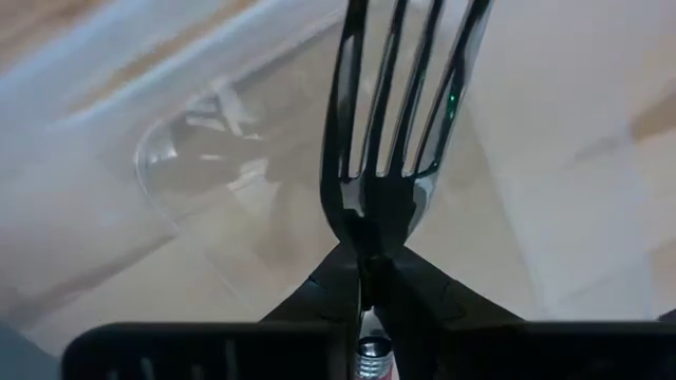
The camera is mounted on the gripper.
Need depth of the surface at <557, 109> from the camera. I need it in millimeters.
Approximately 134 mm
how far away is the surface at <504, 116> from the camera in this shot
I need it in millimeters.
Approximately 132 mm
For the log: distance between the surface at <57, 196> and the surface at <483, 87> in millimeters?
Approximately 160 mm
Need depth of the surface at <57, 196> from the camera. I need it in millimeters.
Approximately 121 mm
